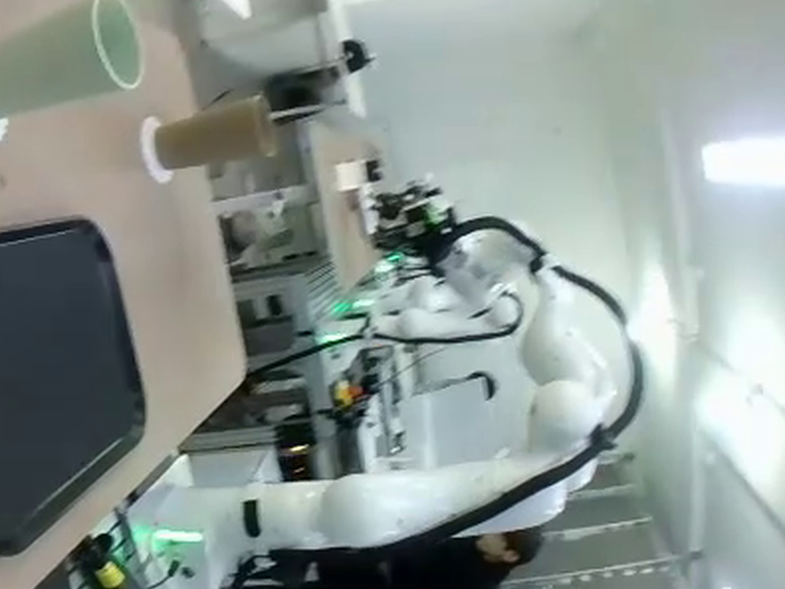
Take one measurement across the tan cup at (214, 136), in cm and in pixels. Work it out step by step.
Physical span: about 7.4 cm
Endpoints: (210, 108), (218, 161)
Apparent span = sqrt((218 - 210)^2 + (161 - 108)^2) = 54 px
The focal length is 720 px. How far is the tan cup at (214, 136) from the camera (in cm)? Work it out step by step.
Depth = focal length * physical span / apparent span = 720 * 7.4 / 54 = 98.7 cm
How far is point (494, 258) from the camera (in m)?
1.20
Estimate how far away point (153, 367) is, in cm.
88.2
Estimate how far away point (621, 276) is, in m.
5.53
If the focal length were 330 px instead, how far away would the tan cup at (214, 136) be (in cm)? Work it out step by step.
Depth = focal length * physical span / apparent span = 330 * 7.4 / 54 = 45.2 cm
